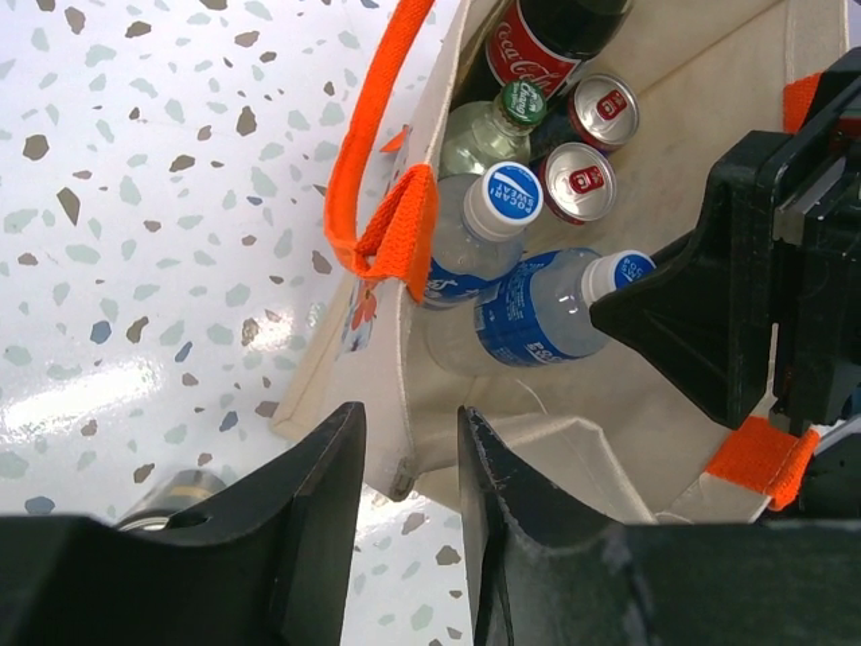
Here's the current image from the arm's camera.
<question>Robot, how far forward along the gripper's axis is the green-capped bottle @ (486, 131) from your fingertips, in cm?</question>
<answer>20cm.</answer>
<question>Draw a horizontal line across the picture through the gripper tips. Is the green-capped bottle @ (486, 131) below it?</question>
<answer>No.</answer>
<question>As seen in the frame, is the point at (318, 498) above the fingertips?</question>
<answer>No.</answer>
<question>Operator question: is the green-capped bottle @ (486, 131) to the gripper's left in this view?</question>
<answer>No.</answer>
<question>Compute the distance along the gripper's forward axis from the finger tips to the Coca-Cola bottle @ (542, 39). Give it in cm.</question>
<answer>23cm.</answer>
